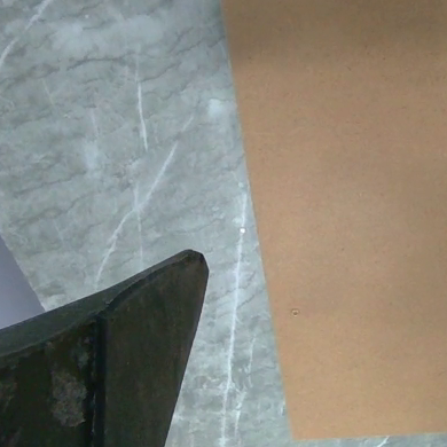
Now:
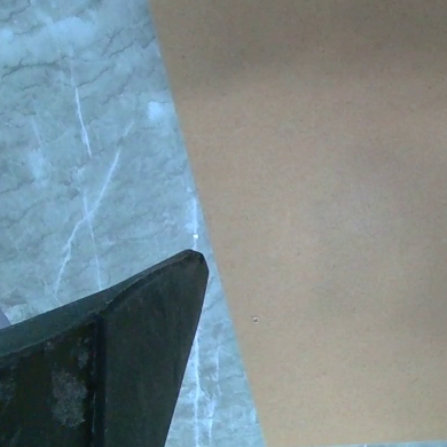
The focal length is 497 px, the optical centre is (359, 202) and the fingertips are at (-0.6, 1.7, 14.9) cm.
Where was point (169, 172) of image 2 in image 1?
[223, 167]
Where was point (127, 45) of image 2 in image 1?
[195, 44]
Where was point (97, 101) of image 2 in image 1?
[159, 96]
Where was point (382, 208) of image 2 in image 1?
[424, 208]
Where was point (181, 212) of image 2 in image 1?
[231, 207]
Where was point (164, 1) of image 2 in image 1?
[237, 4]
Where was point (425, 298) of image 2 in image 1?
out of view
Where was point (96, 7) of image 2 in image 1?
[168, 6]
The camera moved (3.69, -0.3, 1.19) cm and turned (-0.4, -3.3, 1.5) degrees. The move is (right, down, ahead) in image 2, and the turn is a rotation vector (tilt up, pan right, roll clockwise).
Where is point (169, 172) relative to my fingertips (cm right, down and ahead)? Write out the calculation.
Match in image 1: (223, 167)
Lens distortion: small
With the camera's turn undone = (223, 167) rotated by (0.4, 3.3, -1.5) degrees = (252, 167)
Disparity in x = 252 - 169 = 83 px
Pixels from centre = 252 - 359 = -107 px
Depth = (focal length * move right - pixels from centre * move ahead) / disparity = (497 * 3.69 - (-107) * 1.19) / 83 = (1833.93 - (-127.33)) / 83 = 1961.26 / 83 = 23.6 cm
Right of the camera = (x - centre x) * depth / focal length = (169 - 359) * 23.6 / 497 = -9.0 cm
Down from the camera = (y - centre y) * depth / focal length = (172 - 202) * 23.6 / 497 = -1.4 cm
Offset = (right, down, depth) - fingertips = (-9.0, -1.4, 23.6) - (-0.6, 1.7, 14.9) = (-8.4, -3.1, 8.7) cm
Would closing now pinch that exact spot? no
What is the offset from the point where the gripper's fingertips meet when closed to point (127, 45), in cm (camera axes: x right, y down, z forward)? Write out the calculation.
Match in image 1: (195, 44)
Lens distortion: small
With the camera's turn undone = (195, 44) rotated by (0.4, 3.3, -1.5) degrees = (222, 47)
Disparity in x = 222 - 127 = 95 px
Pixels from centre = 222 - 359 = -137 px
Depth = (focal length * move right - pixels from centre * move ahead) / disparity = (497 * 3.69 - (-137) * 1.19) / 95 = (1833.93 - (-163.03)) / 95 = 1996.96 / 95 = 21.0 cm
Right of the camera ≈ -9.9 cm
Down from the camera ≈ -6.7 cm
Offset = (right, down, depth) - fingertips = (-9.9, -6.7, 21.0) - (-0.6, 1.7, 14.9) = (-9.3, -8.4, 6.1) cm
Would closing now pinch that exact spot? no
